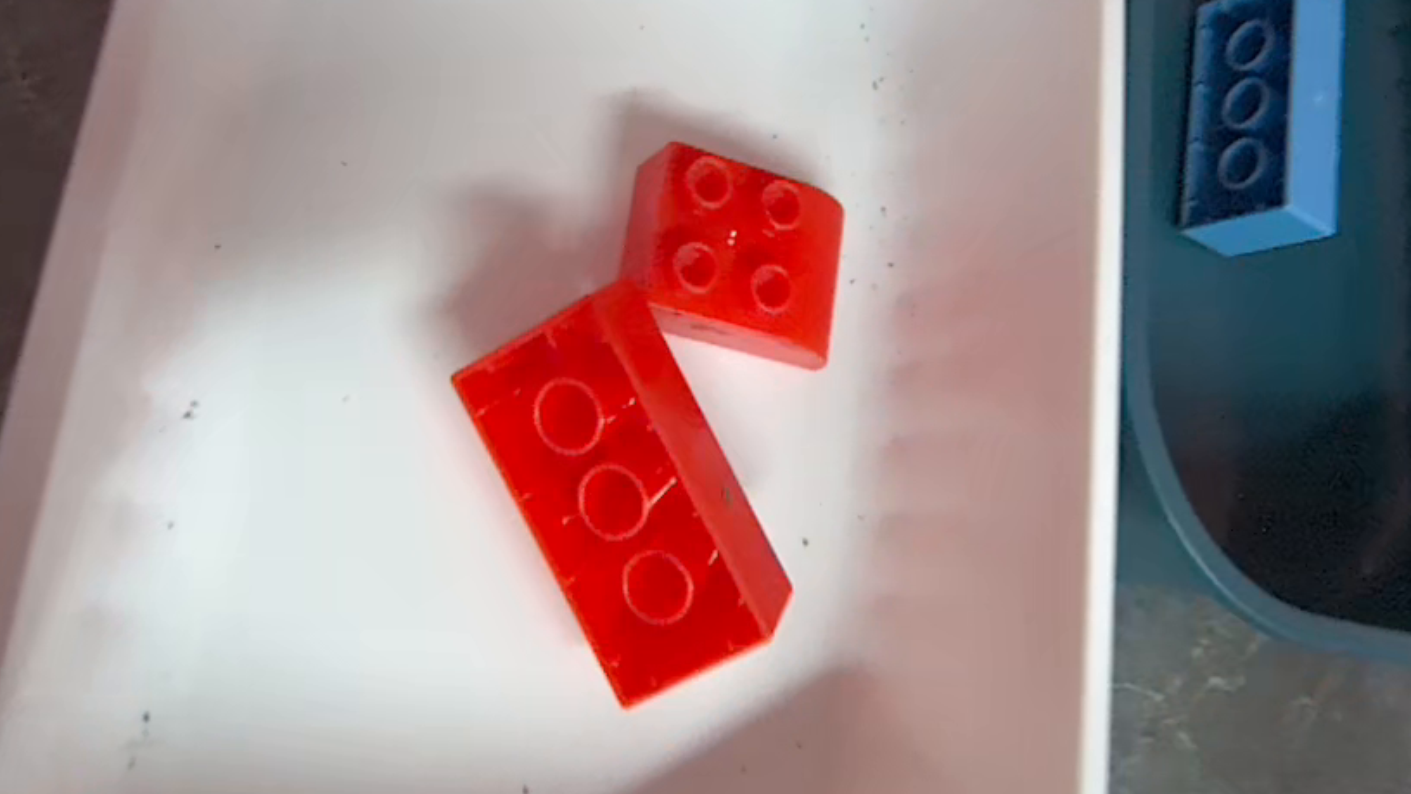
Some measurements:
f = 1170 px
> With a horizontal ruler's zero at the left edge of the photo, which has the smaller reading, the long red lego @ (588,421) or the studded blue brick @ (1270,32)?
The long red lego.
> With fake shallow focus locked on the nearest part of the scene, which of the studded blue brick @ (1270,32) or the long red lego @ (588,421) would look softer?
The studded blue brick.
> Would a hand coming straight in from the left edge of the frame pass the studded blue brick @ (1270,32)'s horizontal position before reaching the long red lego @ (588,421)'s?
No.
